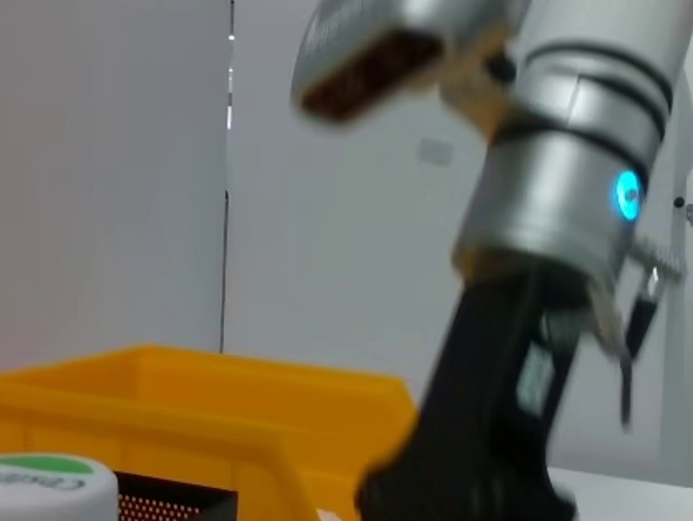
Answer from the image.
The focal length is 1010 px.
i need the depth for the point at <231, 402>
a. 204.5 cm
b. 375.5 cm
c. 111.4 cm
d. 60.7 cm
d. 60.7 cm
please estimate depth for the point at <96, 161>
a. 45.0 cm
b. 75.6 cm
b. 75.6 cm
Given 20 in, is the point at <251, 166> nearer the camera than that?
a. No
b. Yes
a. No
